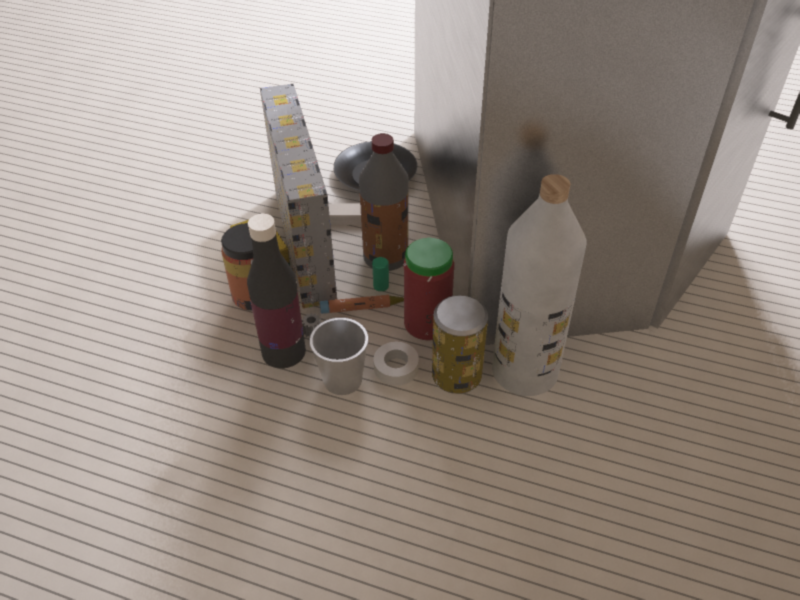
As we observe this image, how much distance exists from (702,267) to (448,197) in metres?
0.401

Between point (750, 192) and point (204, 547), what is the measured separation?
3.307 feet

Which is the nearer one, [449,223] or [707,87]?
[707,87]

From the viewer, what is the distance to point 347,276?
1.194 meters

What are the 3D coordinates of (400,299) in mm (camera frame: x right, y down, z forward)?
(1, -1, 1143)

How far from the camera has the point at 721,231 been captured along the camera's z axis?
1.187 metres

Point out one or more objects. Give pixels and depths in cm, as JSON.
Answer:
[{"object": "bottle", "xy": [384, 205], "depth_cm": 111.0}, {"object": "cup", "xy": [340, 346], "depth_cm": 105.2}]

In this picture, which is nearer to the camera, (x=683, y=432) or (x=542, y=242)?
(x=542, y=242)

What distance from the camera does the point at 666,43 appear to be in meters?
0.797

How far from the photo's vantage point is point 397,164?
1.095 metres

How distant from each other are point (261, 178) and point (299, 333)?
0.411 m

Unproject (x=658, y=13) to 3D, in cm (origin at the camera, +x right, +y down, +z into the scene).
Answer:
(24.8, -27.5, 77.2)

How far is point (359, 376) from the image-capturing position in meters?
1.028

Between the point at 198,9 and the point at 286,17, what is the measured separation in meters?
0.203

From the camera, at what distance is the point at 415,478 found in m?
0.956

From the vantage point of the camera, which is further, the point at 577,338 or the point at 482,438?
the point at 577,338

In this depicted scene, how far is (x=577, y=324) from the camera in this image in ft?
3.581

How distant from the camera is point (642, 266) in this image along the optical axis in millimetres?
1025
